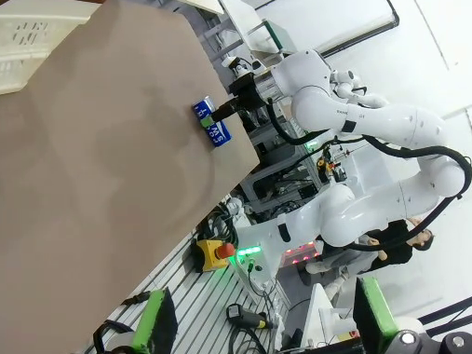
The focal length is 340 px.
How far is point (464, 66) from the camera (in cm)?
347.9
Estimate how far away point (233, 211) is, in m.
1.117
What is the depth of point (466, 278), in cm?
312.2
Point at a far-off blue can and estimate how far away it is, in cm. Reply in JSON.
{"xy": [219, 133], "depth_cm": 87.9}
